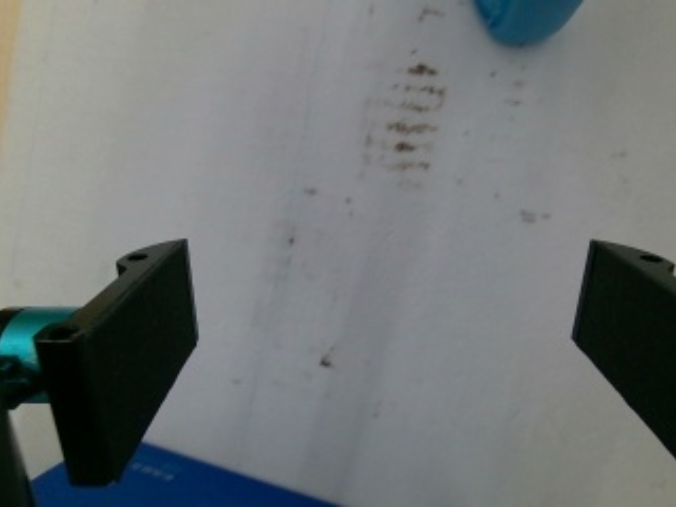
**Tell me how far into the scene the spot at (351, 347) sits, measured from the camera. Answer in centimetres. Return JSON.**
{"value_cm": 27.2}

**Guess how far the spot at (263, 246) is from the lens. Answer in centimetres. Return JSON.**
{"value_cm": 27.8}

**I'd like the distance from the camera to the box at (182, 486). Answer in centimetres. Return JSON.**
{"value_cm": 25.9}

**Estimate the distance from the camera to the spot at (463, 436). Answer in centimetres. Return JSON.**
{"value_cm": 26.5}

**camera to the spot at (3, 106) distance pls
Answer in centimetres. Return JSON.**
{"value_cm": 30.3}

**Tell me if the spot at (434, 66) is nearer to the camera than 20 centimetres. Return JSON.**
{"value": false}

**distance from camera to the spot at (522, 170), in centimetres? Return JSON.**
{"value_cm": 25.7}

